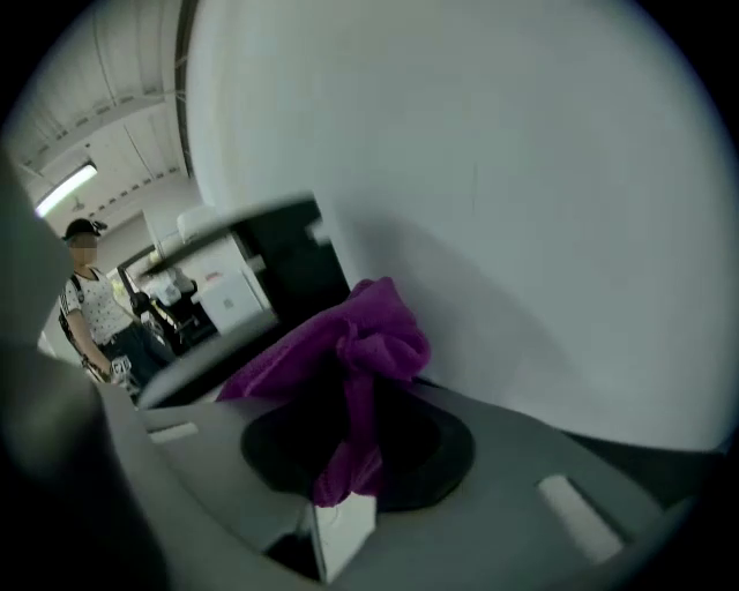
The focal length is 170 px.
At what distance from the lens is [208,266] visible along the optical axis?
828 millimetres

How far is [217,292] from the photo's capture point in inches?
33.22

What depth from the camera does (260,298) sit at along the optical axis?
39.22 inches

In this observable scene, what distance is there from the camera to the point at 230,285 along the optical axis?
884 mm
